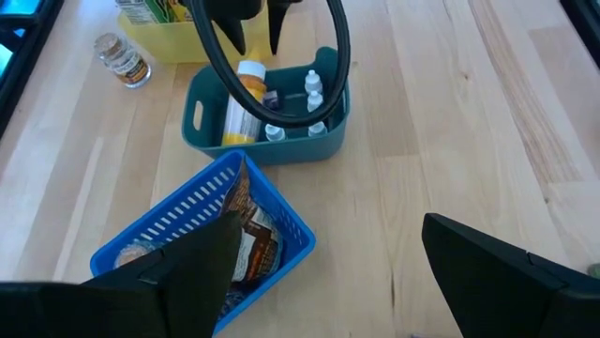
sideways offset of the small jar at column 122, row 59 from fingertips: left: 23.2cm
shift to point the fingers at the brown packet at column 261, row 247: left: 4.4cm / down: 8.3cm
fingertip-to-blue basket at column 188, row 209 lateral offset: left: 11.4cm
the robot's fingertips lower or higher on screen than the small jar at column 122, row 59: lower
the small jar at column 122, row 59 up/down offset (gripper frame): up: 5.9cm
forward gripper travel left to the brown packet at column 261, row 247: 10.9cm
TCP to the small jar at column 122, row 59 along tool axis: 29.4cm
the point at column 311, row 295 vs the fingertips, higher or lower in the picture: lower
